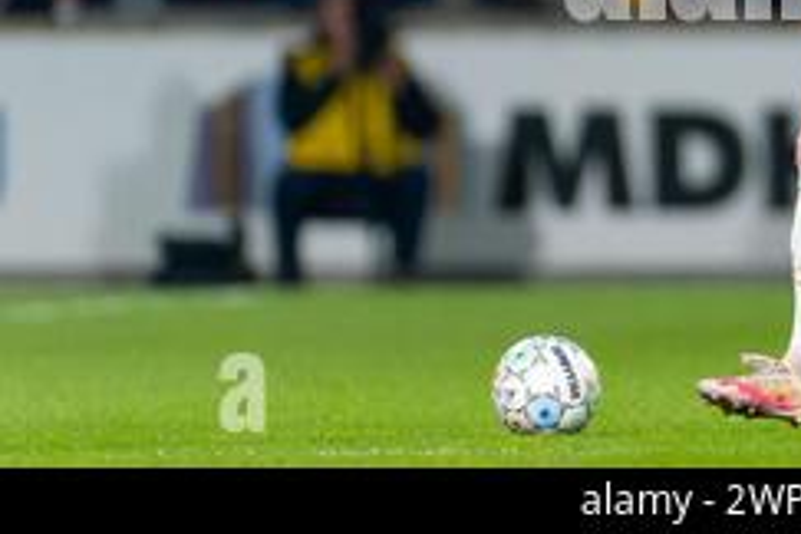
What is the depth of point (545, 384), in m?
11.47
